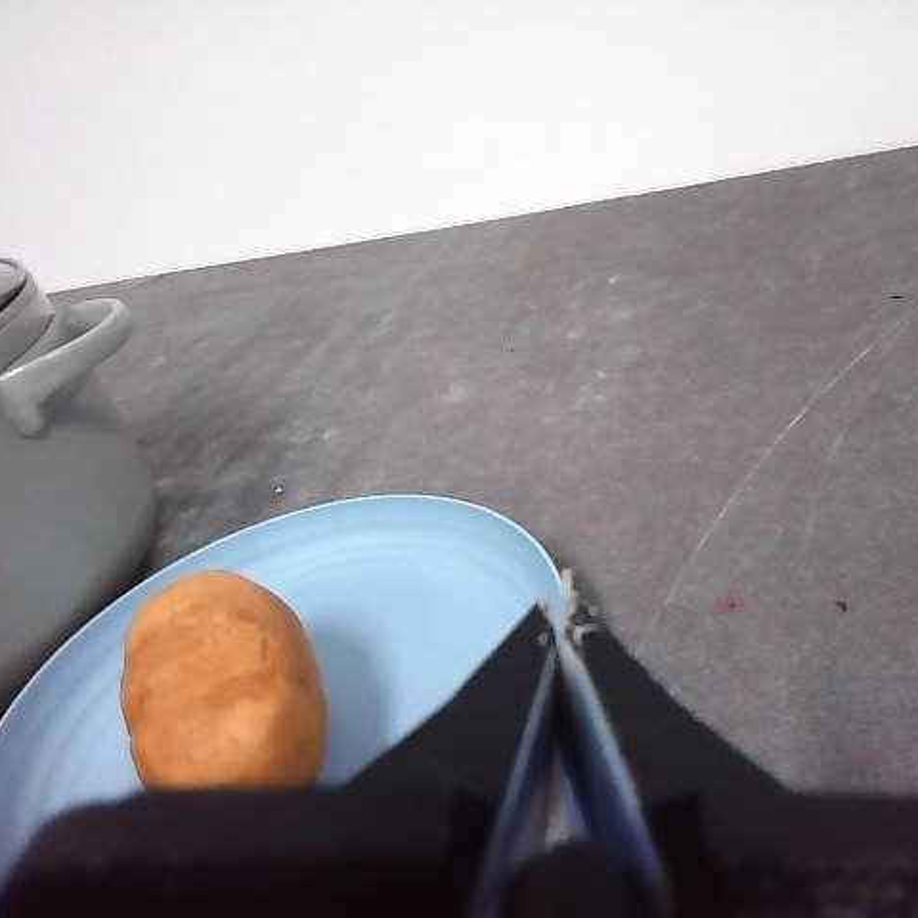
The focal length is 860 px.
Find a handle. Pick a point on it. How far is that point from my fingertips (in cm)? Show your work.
Where the fingertips would meet: pixel (559, 622), depth ~ 13.4 cm
Handle: pixel (100, 324), depth ~ 33.5 cm
Ahead = object depth - fingertip depth = 33.5 - 13.4 = 20.1 cm
Right of the fingertips ~ -17.7 cm
Down from the fingertips ~ -7.7 cm
Straight-line distance = sqrt(ahead**2 + right**2 + down**2) = sqrt(20.1**2 + (-17.7)**2 + (-7.7)**2) = 27.9 cm
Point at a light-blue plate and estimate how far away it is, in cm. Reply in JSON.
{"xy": [406, 584], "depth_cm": 35.2}
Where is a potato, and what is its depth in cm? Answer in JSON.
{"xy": [220, 683], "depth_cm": 25.0}
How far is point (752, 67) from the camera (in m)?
0.705
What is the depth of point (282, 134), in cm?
79.1
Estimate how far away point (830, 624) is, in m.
0.294
